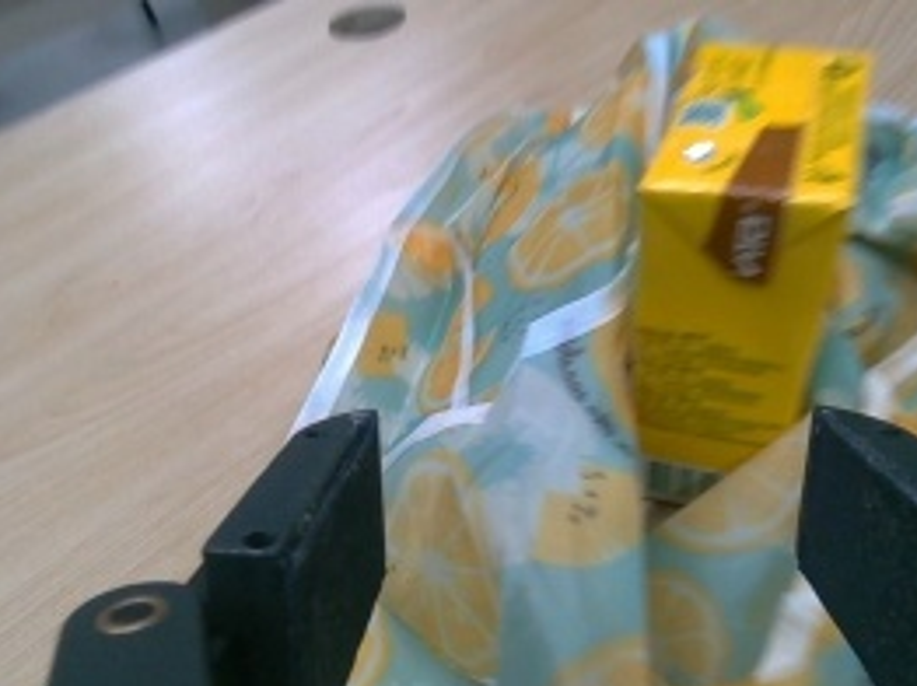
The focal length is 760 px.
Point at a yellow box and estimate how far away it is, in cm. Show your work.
Pixel: (754, 169)
Opposite edges: (642, 234), (834, 273)
Size in pixels = √((834 - 642)² + (273 - 234)²) = 196 px
True size ≈ 3.8 cm
Distance = focal length × true size / size in pixels = 760 × 3.8 / 196 = 14.7 cm
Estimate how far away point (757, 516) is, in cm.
18.0
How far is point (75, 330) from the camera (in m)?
0.308
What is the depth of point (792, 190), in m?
0.142
